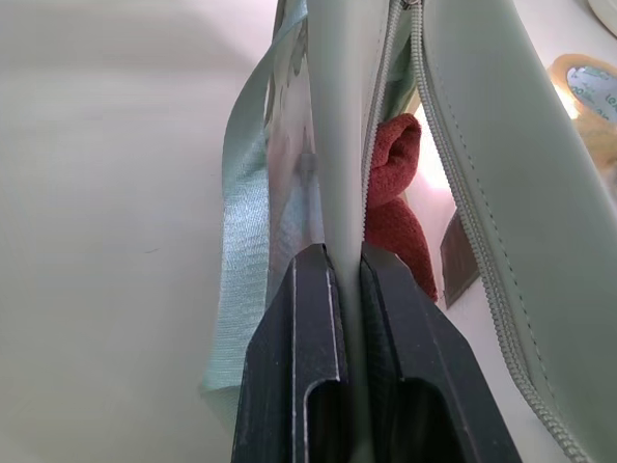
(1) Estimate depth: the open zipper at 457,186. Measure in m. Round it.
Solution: about 0.10 m
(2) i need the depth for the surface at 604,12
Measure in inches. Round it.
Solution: about 20 in
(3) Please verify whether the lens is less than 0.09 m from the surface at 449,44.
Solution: no
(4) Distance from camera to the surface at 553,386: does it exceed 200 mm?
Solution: no
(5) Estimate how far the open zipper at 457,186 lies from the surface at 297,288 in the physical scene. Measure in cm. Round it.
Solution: about 6 cm
